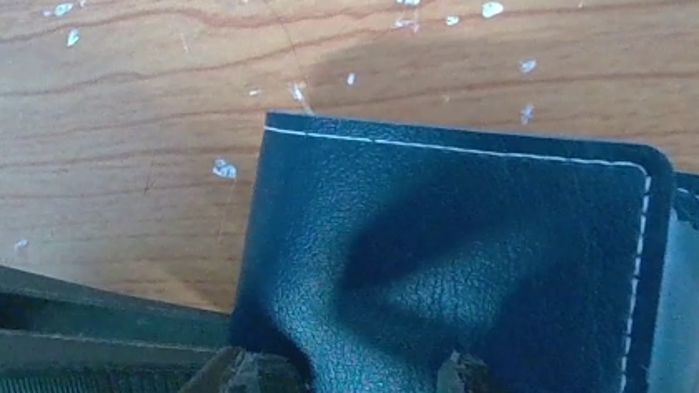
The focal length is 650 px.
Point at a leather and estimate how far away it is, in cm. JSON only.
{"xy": [405, 243], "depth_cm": 10.9}
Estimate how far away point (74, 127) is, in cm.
16.6
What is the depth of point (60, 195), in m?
0.166
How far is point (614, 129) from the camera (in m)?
0.112
